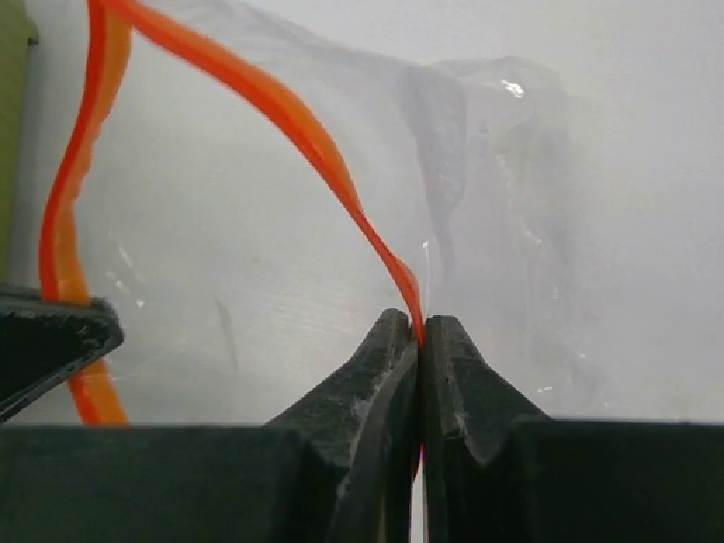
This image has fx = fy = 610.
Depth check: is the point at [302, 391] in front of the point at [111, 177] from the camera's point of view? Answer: Yes
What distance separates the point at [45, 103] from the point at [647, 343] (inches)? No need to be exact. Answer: 18 in
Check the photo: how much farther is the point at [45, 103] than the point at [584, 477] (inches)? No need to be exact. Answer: 17 in
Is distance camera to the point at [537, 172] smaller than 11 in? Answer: No
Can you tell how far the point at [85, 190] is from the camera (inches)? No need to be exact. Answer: 17 in
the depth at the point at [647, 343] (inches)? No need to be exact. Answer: 14 in
